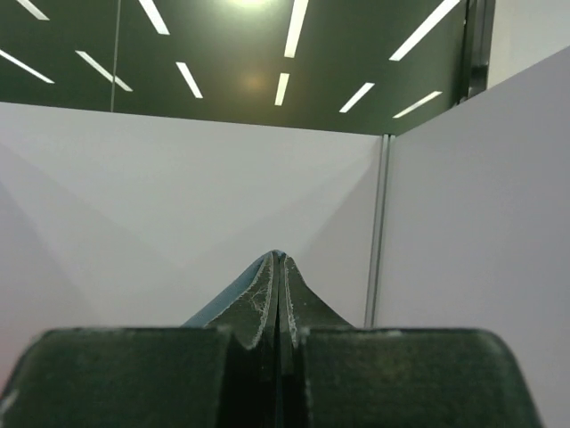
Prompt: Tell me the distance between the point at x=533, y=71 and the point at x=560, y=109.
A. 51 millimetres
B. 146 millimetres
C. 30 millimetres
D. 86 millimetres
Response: D.

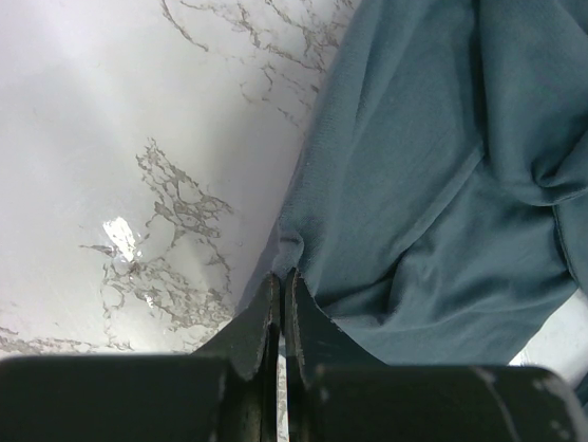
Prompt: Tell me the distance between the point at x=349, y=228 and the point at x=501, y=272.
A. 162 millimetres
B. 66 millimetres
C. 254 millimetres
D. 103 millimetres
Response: D.

